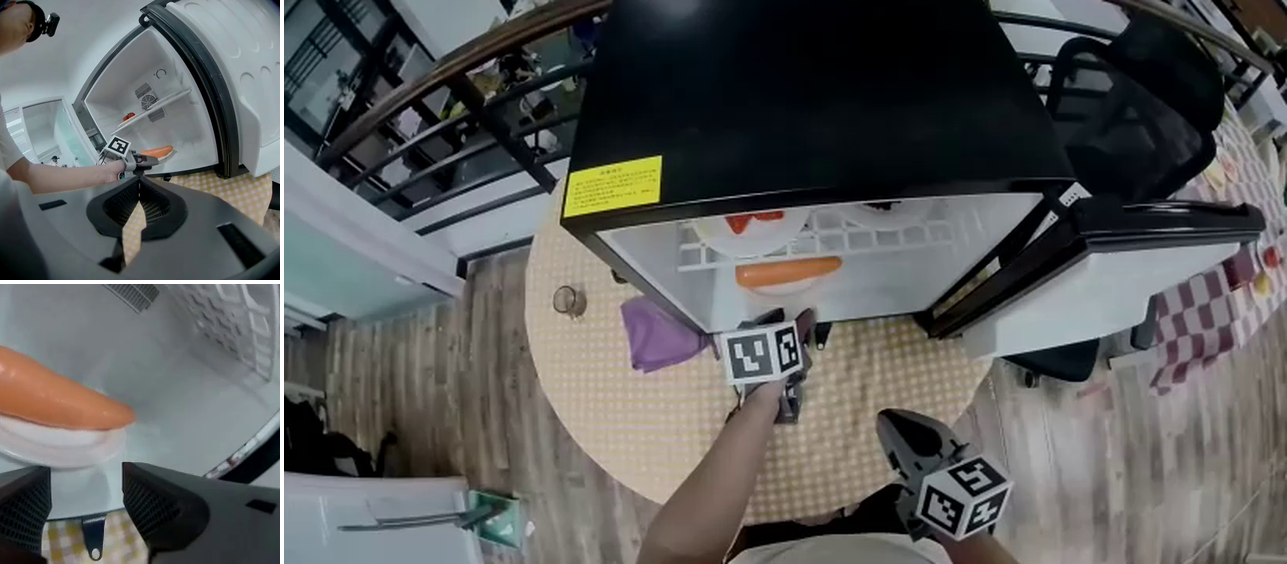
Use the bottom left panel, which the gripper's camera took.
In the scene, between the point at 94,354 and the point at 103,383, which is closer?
the point at 94,354

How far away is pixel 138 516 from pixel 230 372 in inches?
9.89

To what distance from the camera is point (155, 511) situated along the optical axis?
8.0 centimetres

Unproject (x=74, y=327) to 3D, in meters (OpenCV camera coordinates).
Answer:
(-0.081, -0.129, 0.157)

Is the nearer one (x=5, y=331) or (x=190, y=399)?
(x=5, y=331)

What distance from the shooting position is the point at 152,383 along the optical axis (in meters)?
0.30

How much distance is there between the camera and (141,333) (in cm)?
21.4

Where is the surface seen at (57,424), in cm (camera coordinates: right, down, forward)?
(-7.0, 0.2, 11.7)

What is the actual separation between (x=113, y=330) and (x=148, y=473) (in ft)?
0.65

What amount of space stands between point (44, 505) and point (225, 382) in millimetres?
286

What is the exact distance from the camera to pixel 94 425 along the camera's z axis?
14.2 cm

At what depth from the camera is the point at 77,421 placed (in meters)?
0.13

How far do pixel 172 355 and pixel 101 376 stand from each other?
14.6 cm

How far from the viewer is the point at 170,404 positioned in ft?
1.00

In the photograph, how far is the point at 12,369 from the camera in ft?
0.24

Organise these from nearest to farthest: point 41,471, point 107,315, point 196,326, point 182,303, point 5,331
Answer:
point 41,471 → point 5,331 → point 107,315 → point 182,303 → point 196,326

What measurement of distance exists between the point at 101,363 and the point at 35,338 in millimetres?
111

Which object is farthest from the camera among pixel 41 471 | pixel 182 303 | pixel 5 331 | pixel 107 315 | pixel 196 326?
pixel 196 326

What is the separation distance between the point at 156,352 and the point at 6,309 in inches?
9.74

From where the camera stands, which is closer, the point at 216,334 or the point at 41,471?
the point at 41,471

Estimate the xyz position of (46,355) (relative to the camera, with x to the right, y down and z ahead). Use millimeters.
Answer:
(-129, -94, 165)

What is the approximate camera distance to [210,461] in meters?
0.25

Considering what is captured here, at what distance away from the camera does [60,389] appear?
10.5 cm
